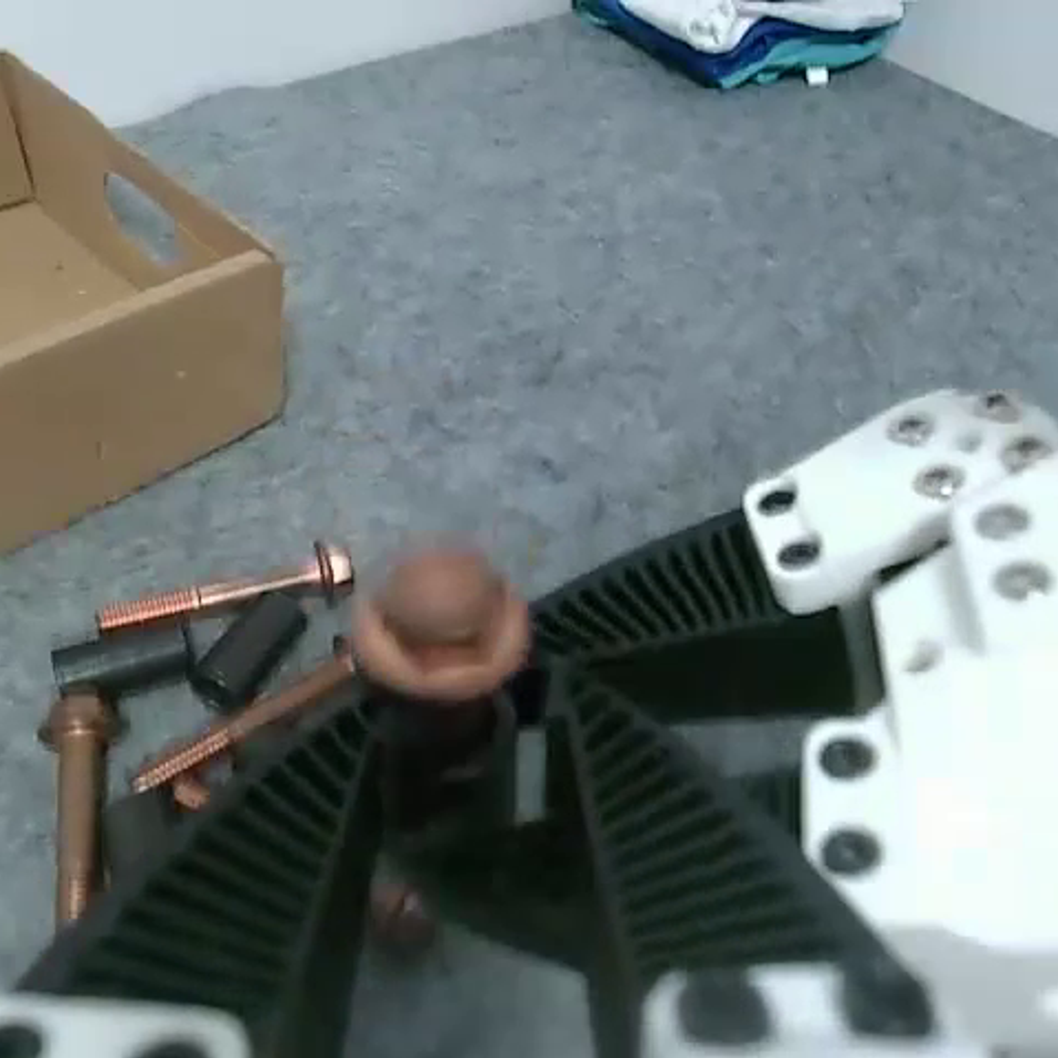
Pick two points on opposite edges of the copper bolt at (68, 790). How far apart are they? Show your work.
Real span ≈ 4.8 cm
Edges: (55, 888), (83, 693)
Span in the image = √((83 − 55)² + (888 − 693)²) = 197 px
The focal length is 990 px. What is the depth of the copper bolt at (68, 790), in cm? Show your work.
Distance from the camera = focal length × real span ÷ span in the image = 990 × 4.8 ÷ 197 = 24.1 cm
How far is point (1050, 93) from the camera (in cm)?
60.8
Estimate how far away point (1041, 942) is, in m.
0.087
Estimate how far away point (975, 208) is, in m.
0.533
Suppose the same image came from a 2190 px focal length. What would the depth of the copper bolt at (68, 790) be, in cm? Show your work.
Distance from the camera = focal length × real span ÷ span in the image = 2190 × 4.8 ÷ 197 = 53.4 cm
